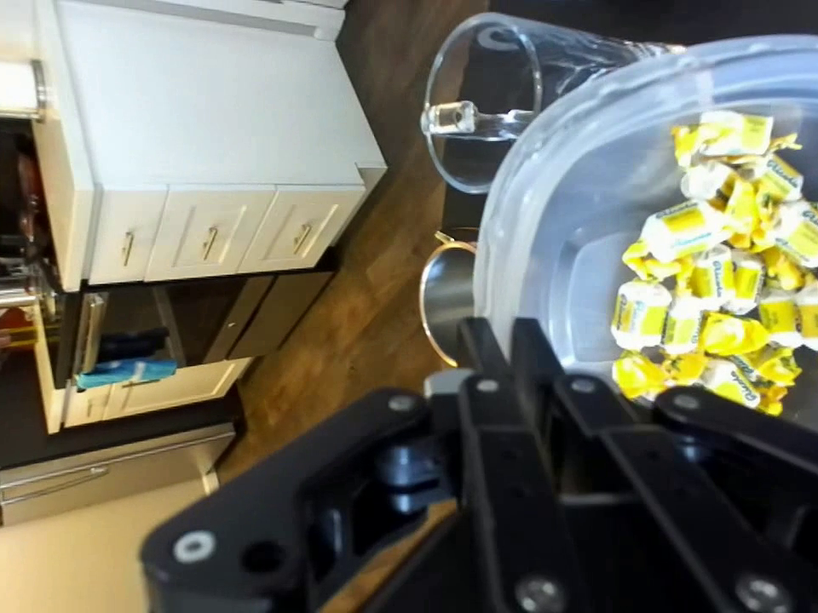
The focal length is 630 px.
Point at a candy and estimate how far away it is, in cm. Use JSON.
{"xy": [643, 299], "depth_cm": 17.8}
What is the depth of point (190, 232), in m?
1.734
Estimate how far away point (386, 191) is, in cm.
196.5
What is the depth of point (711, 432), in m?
0.113
